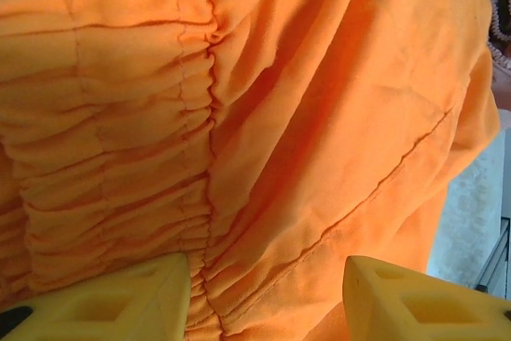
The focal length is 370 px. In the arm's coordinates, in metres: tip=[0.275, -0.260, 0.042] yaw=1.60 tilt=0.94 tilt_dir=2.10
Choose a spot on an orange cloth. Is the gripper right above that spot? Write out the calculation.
Orange cloth: pixel (244, 91)
Spot straight below the gripper: (261, 271)
Offset right in the image ≈ -0.008 m
Offset up in the image ≈ 0.046 m
Image right, in the arm's axes = (cos(yaw), sin(yaw)) = (cos(1.60), sin(1.60)) = (-0.029, 1.000)
Image up, in the arm's axes = (-sin(yaw), cos(yaw)) = (-1.000, -0.029)
Move = offset right × image right + offset up × image up = -0.008 × (-0.029, 1.000) + 0.046 × (-1.000, -0.029) = (-0.046, -0.009) m
Target = tip + move = (0.275, -0.260) + (-0.046, -0.009) = (0.229, -0.269) m
Length of the move = √((-0.046)² + (-0.009)²) = 0.047 m
Lined up (within 0.02 m)? 0.047 ≥ 0.02, so no
